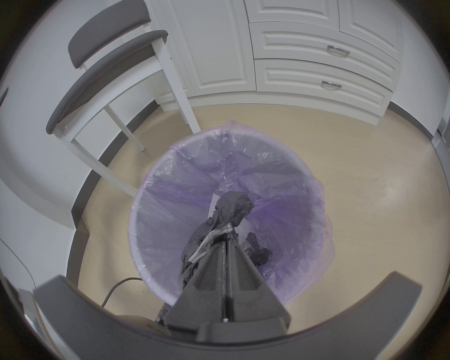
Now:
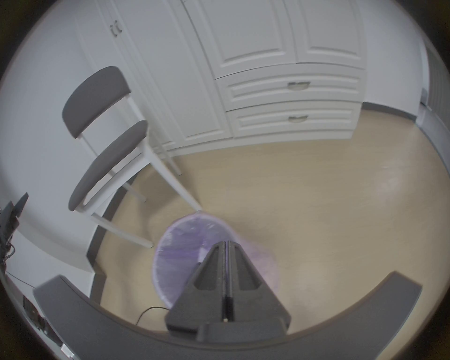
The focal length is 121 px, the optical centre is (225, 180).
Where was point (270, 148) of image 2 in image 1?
[295, 110]
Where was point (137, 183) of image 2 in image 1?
[139, 133]
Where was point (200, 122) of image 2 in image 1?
[222, 68]
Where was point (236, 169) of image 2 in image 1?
[256, 123]
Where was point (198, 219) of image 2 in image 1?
[224, 136]
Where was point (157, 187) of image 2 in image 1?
[158, 137]
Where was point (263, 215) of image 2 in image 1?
hidden
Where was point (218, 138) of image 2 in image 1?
[239, 89]
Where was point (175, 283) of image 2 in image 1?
[166, 242]
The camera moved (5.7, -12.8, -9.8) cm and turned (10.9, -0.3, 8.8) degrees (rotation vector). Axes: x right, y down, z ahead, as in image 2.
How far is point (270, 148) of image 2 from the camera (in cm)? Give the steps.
Same point in image 1: (295, 110)
Lens distortion: too large to triangulate
Depth by eye ≈ 72.7 cm
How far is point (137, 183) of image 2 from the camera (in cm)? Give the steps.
Same point in image 1: (139, 133)
Lens distortion: too large to triangulate
Depth by eye ≈ 96.9 cm
